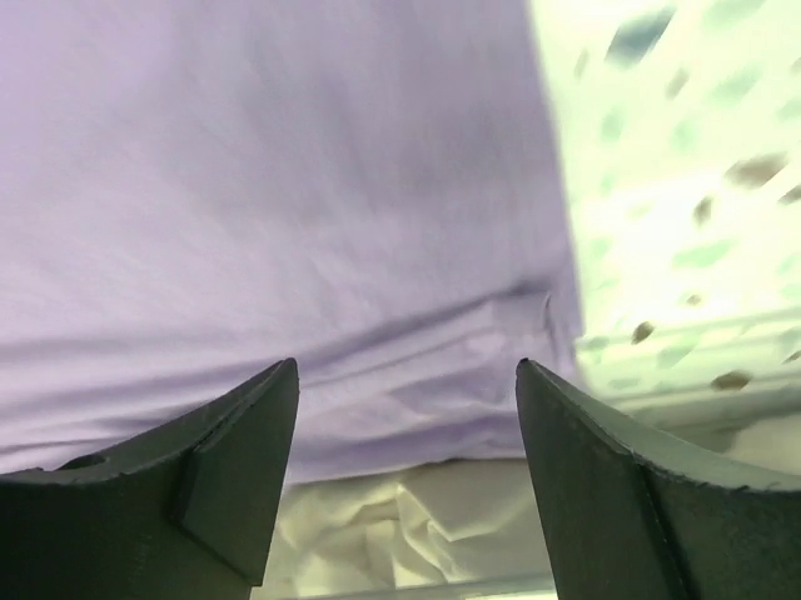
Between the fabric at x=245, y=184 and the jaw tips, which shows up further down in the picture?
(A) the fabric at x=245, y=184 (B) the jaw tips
(B) the jaw tips

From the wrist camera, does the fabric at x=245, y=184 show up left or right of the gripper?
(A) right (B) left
(B) left

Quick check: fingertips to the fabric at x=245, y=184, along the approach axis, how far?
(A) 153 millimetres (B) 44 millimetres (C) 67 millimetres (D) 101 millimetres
(C) 67 millimetres

